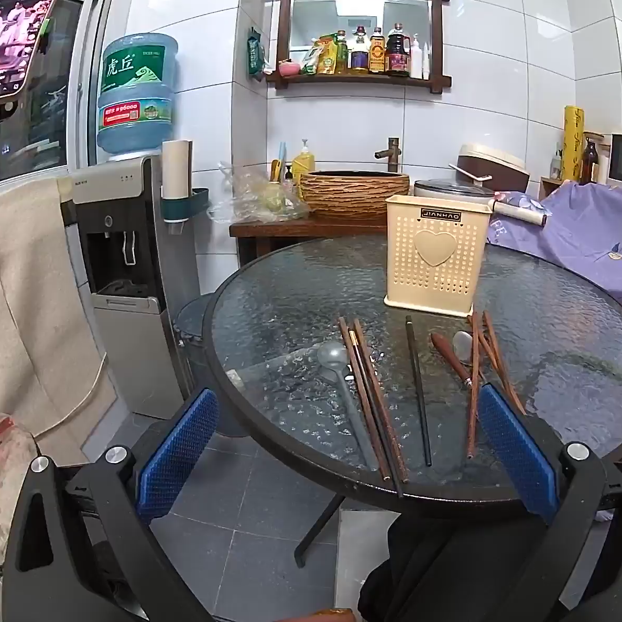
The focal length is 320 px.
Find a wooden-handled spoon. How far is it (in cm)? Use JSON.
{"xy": [450, 355], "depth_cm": 34.5}
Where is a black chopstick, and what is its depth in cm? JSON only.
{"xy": [418, 392], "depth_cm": 30.3}
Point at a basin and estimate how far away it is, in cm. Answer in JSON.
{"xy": [356, 193], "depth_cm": 95.4}
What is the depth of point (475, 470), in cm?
21.4
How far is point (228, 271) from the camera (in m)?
1.10
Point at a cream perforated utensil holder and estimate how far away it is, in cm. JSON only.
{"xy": [434, 261], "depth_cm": 42.8}
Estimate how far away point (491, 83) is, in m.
1.12
